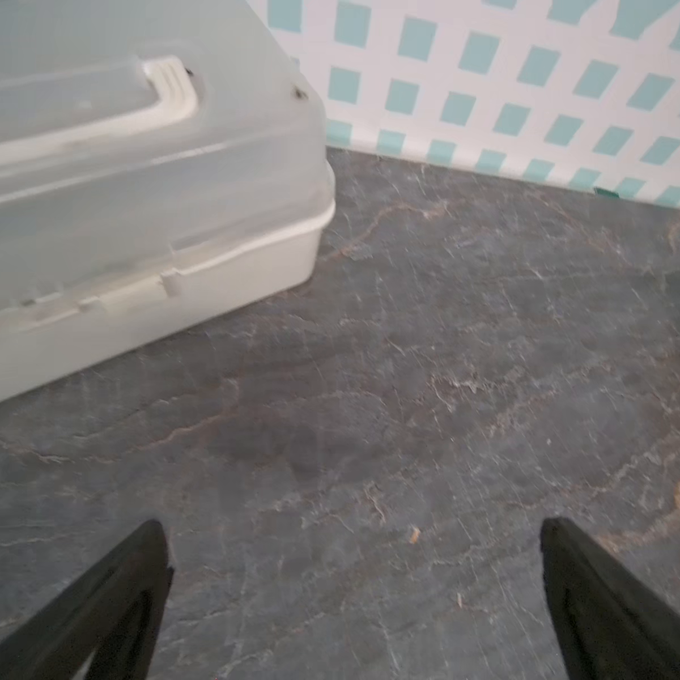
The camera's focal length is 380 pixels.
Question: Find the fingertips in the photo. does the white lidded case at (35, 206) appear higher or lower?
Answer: The white lidded case at (35, 206) is higher in the photo.

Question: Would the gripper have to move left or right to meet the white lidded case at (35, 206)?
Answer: Confirmed: left.

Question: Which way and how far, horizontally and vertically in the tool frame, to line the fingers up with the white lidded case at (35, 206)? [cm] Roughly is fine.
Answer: The gripper should go 13 cm to the left and 6 cm up.

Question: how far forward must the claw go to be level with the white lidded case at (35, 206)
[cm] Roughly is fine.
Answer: Approx. 10 cm.

